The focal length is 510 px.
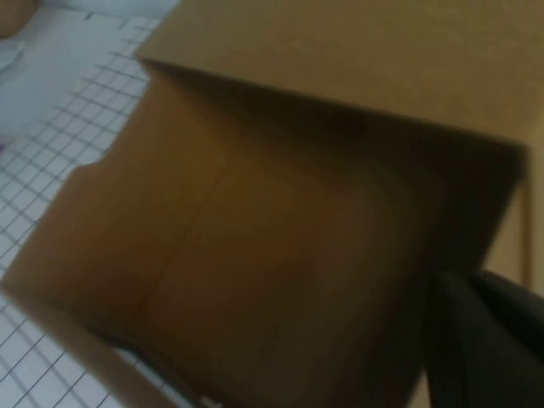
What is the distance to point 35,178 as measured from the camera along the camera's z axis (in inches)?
34.60

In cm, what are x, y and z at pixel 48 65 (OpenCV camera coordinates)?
(-46.8, -31.3, 111.8)

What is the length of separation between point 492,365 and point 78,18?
4.318 ft

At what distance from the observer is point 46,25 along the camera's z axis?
1.245m

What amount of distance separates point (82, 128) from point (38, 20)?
545mm

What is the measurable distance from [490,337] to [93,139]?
0.876 meters

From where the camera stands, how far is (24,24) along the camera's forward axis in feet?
4.137

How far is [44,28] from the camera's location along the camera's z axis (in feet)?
4.048

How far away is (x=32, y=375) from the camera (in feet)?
2.058

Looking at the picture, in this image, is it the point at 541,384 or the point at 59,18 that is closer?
the point at 541,384

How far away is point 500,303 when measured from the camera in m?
0.092

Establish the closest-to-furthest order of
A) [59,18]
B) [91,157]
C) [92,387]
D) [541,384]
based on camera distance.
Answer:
[541,384]
[92,387]
[91,157]
[59,18]

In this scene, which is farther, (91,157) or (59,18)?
(59,18)

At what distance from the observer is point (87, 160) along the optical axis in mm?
845

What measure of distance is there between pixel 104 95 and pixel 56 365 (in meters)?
0.513

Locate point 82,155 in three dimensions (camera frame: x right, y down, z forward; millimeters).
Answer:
(-304, -90, 859)

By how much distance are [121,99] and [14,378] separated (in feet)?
1.619

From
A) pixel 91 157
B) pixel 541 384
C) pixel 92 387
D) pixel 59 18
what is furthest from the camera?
pixel 59 18

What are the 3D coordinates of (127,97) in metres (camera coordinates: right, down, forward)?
(-0.241, -0.198, 0.906)

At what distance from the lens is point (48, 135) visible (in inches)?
37.16

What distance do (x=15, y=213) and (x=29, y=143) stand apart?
178 millimetres

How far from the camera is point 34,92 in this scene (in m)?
1.068
